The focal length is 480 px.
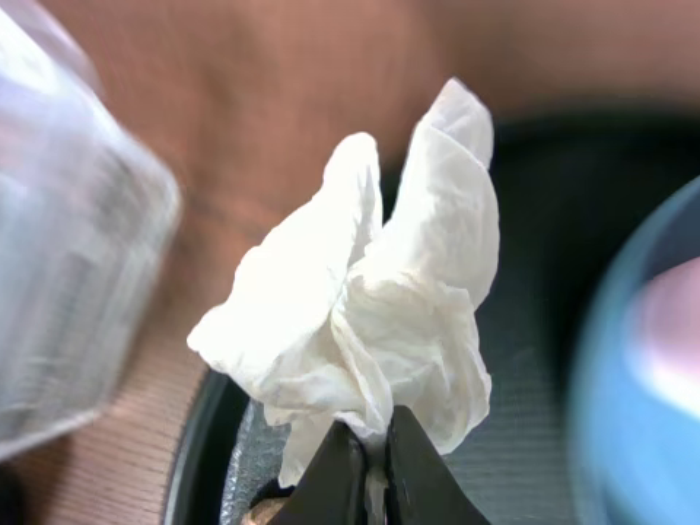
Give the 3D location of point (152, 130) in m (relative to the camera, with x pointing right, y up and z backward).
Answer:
(-0.083, 0.056, -0.204)

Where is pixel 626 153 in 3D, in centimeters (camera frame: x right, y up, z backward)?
(11.3, 4.4, -18.7)

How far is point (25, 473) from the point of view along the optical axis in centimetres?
19.1

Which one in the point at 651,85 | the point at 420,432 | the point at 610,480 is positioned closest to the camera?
the point at 420,432

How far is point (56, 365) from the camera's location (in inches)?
5.71

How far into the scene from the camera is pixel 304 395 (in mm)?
98

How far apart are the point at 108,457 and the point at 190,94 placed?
15.1cm

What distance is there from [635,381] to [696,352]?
1.34 inches

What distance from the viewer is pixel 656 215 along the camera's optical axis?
180 mm

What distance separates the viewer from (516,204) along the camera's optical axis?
188 millimetres

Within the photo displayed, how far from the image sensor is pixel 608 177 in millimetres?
187

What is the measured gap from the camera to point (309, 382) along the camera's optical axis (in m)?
0.098

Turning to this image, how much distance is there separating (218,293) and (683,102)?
8.36 inches

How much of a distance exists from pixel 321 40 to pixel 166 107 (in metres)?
0.072

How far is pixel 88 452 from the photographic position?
0.190 m

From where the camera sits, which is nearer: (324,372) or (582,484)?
(324,372)

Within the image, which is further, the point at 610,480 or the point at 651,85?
the point at 651,85
